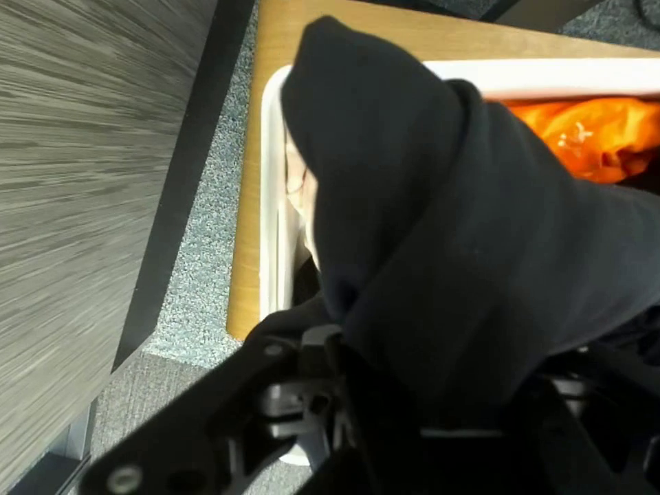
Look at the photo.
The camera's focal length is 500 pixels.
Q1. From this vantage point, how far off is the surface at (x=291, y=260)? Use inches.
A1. I'd say 17.0 inches.

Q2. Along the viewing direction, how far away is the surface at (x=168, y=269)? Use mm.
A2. Estimated at 1214 millimetres.

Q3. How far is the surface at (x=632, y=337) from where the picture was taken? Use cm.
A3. The depth is 33.4 centimetres.

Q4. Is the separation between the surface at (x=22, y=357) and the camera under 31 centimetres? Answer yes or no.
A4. no

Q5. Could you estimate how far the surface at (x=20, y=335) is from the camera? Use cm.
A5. Roughly 57.8 centimetres from the viewpoint.

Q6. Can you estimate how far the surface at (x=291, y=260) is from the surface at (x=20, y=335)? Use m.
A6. Straight line: 0.380 metres.

